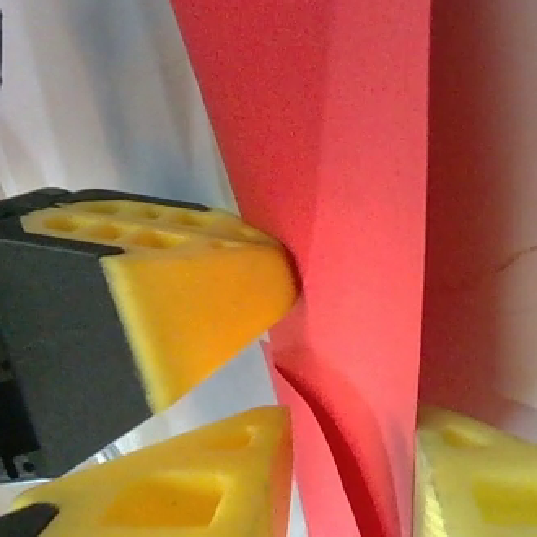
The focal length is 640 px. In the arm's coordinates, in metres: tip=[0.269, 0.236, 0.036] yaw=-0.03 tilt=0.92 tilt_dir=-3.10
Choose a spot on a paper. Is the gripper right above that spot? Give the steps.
Paper: pixel (303, 21)
Going straight down, the gripper lands at: (471, 362)
Offset right in the image ≈ -0.042 m
Offset up in the image ≈ 0.049 m
Image right, in the arm's axes = (cos(yaw), sin(yaw)) = (cos(-0.03), sin(-0.03)) = (1.000, -0.030)
Image up, in the arm's axes = (-sin(yaw), cos(yaw)) = (0.030, 1.000)
Move = offset right * image right + offset up * image up = -0.042 * (1.000, -0.030) + 0.049 * (0.030, 1.000) = (-0.041, 0.050) m
Target = tip + move = (0.269, 0.236) + (-0.041, 0.050) = (0.228, 0.286) m
Length of the move = sqrt((-0.041)^2 + 0.050^2) = 0.065 m
Lined up (within 0.02 m)? 0.065 >= 0.02, so no
